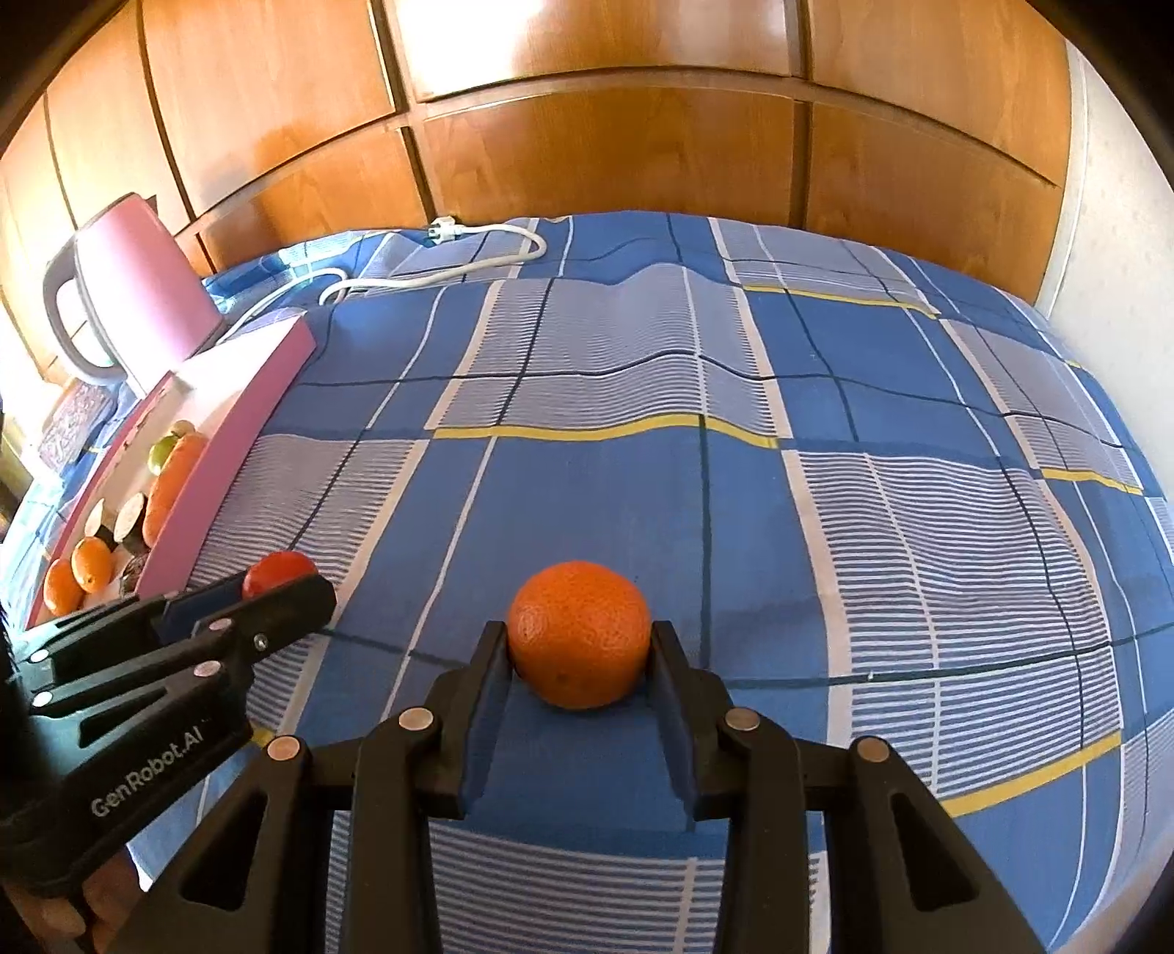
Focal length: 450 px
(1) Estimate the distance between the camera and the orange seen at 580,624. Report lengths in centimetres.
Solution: Approximately 10.3 centimetres.
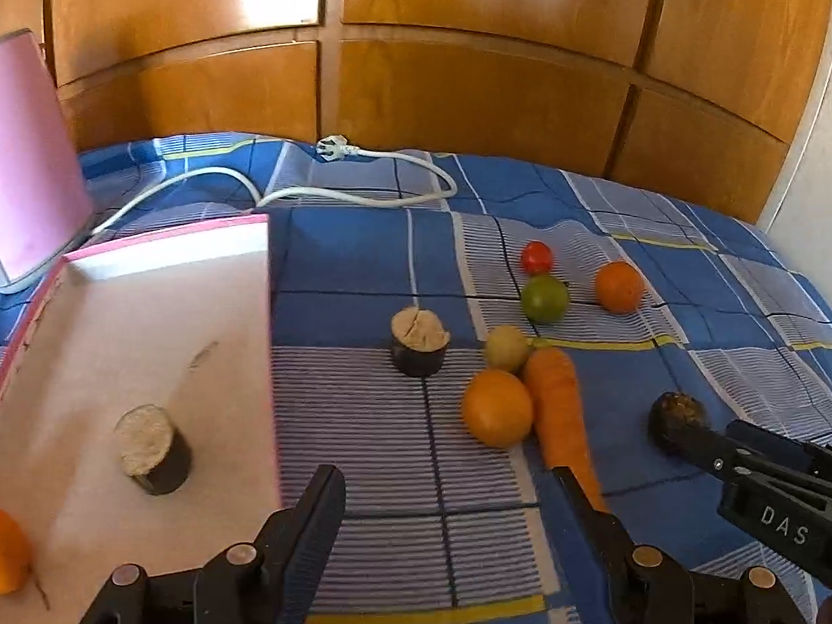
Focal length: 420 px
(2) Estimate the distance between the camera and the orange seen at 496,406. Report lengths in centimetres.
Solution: Approximately 19.3 centimetres.
